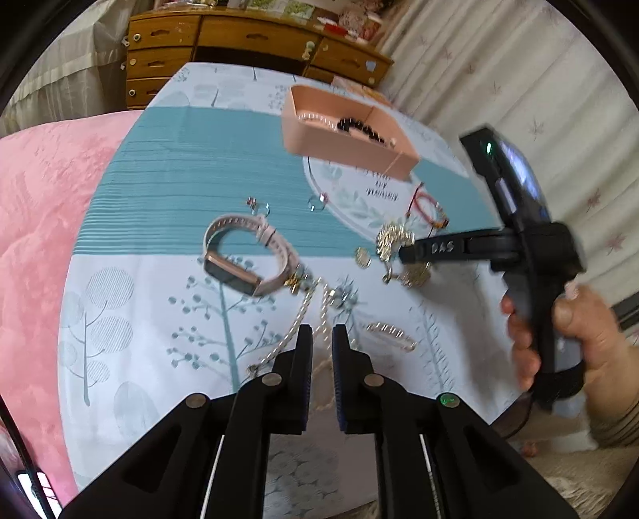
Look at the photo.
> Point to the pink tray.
column 320, row 142
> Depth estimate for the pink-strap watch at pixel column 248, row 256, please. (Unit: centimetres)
19.1
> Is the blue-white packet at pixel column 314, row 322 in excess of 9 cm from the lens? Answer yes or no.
Not in frame.
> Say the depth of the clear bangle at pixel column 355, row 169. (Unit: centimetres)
Not in view.
